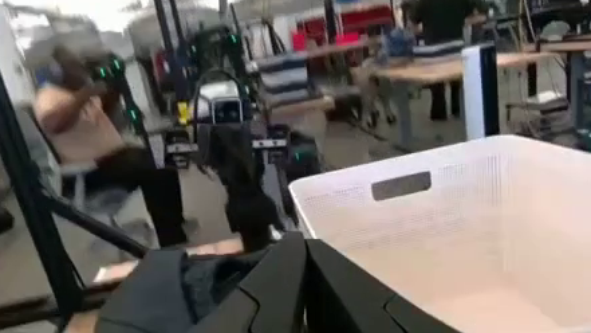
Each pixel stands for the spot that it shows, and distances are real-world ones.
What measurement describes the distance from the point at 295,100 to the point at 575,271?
194.6 centimetres

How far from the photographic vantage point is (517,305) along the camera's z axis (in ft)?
1.817

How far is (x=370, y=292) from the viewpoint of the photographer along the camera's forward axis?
0.076 meters

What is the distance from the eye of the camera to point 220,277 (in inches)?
13.43

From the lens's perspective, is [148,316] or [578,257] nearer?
[148,316]

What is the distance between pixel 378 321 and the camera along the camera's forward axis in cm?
6.6

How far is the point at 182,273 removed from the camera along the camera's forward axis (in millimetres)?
360

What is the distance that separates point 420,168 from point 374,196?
0.068 meters

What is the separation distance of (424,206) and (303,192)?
0.520ft

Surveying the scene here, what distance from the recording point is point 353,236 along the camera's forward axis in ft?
1.884

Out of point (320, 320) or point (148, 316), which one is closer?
point (320, 320)

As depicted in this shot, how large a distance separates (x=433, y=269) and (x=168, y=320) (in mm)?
389

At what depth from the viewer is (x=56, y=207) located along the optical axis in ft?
2.392

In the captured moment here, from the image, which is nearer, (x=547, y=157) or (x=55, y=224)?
(x=547, y=157)

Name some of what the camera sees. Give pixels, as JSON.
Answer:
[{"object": "table", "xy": [444, 70]}]

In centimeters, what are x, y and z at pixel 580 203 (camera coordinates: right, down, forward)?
(29.7, 3.9, 47.5)

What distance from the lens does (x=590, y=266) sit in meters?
0.465

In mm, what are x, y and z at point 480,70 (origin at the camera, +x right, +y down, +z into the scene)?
(904, -467, 2243)
